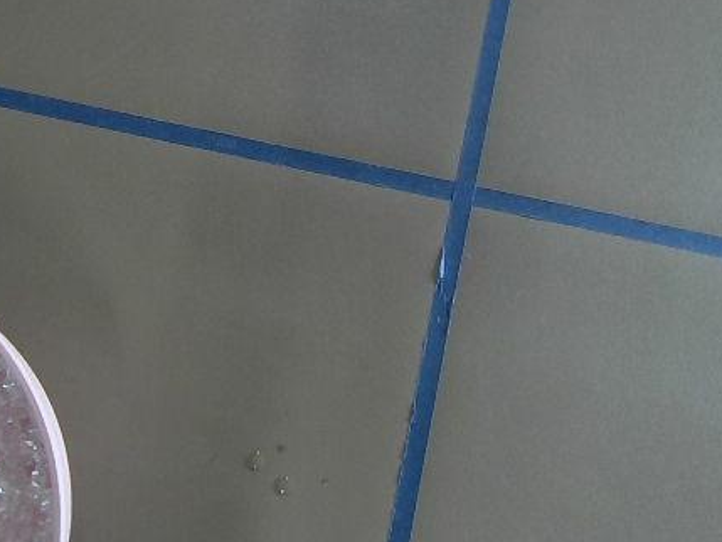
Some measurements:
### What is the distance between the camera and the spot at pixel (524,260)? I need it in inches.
15.4

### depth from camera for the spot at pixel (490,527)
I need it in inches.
14.8

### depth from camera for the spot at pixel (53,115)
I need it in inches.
14.9

